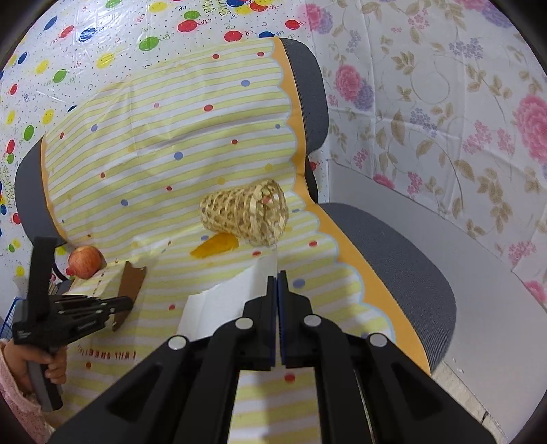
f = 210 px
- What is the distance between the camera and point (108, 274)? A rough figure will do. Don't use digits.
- thirty-one centimetres
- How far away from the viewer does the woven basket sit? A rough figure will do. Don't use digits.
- twenty-eight centimetres
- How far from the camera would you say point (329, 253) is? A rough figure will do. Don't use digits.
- twenty-seven centimetres
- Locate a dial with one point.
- no dial in this image
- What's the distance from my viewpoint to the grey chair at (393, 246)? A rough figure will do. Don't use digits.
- twenty-five centimetres
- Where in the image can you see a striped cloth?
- (178, 137)
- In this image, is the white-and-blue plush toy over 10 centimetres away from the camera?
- no white-and-blue plush toy visible
